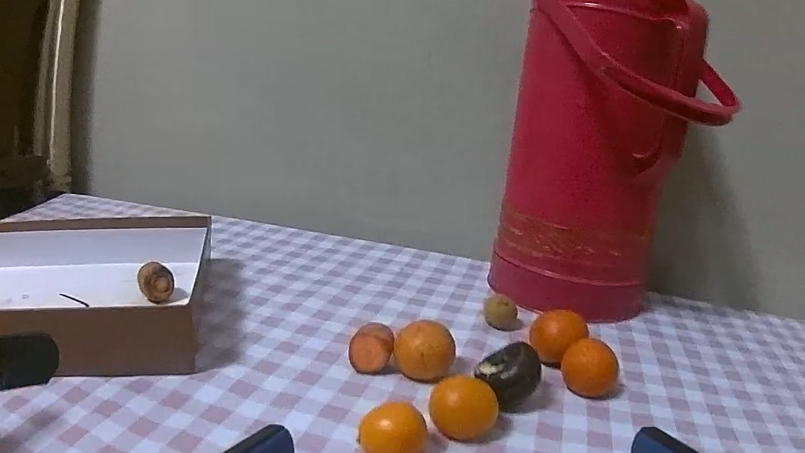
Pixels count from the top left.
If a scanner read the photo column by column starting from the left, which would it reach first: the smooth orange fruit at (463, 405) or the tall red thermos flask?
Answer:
the smooth orange fruit
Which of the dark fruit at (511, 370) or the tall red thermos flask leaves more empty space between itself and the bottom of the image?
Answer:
the tall red thermos flask
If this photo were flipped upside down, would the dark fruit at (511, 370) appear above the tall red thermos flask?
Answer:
yes
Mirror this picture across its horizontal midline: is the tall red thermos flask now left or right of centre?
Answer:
right
